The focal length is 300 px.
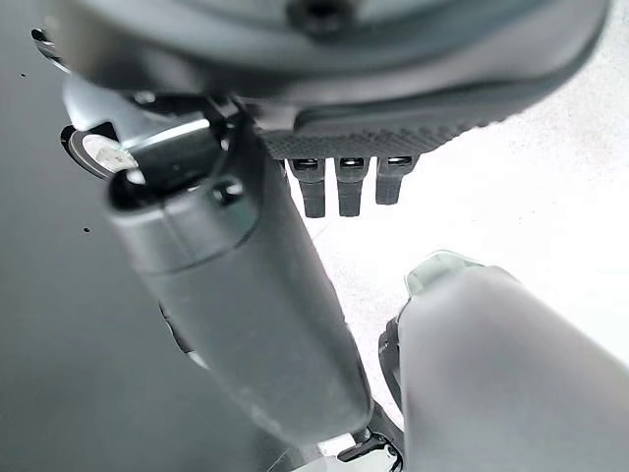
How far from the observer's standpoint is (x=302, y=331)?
0.066m

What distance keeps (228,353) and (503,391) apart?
11.1 centimetres

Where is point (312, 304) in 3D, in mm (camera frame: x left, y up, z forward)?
(0, -13, 67)

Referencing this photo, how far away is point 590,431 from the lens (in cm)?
10.0

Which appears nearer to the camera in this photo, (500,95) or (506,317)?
(500,95)

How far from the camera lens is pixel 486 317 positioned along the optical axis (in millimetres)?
149

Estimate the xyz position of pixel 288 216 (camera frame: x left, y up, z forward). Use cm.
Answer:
(0.5, 0.6, 6.2)

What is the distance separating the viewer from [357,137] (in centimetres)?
7.6

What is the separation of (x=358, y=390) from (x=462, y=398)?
0.061m

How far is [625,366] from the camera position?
12.9 centimetres

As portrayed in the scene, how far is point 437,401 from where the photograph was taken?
0.403ft

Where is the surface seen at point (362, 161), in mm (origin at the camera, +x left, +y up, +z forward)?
(-18, 31, 111)

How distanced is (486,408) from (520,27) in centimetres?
12.2

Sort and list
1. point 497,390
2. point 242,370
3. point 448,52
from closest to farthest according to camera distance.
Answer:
point 448,52 < point 242,370 < point 497,390

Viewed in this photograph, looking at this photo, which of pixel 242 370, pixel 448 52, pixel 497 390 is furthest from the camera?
pixel 497 390

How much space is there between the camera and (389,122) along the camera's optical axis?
0.061 metres

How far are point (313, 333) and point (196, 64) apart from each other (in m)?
0.055

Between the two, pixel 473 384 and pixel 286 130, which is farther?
pixel 473 384

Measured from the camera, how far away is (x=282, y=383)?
0.231 feet

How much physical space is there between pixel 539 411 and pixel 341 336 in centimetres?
8.8

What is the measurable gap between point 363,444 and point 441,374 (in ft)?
1.381

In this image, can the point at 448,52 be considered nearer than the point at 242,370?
Yes

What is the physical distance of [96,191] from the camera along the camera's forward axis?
58.7 centimetres
